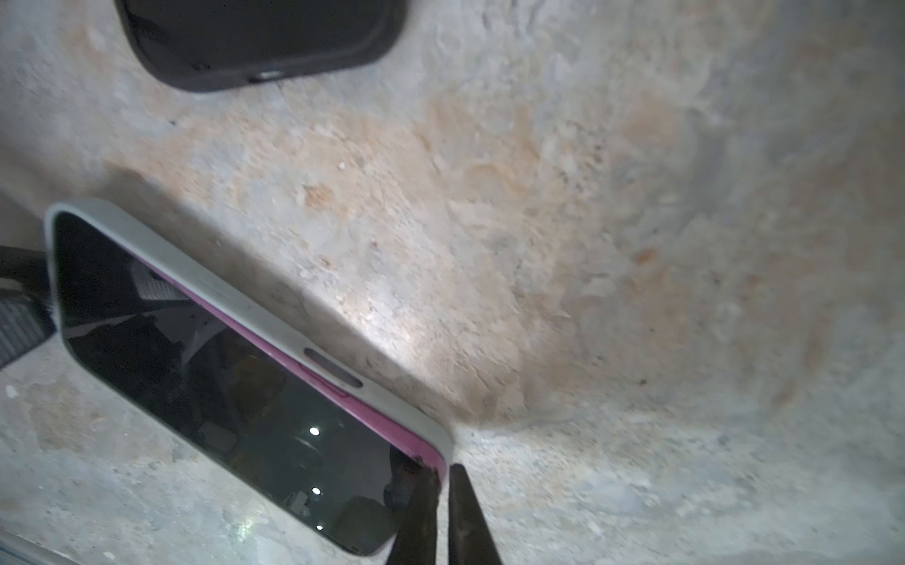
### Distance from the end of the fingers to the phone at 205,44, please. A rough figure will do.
126mm.

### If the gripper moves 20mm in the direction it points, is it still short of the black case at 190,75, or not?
Yes.

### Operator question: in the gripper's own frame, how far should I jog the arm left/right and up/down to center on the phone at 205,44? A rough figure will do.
56mm to the left; 106mm up.

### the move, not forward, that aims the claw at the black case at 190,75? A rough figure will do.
62mm to the left; 100mm up.

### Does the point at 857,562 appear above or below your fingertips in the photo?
Below.

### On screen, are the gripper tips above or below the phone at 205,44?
Below.

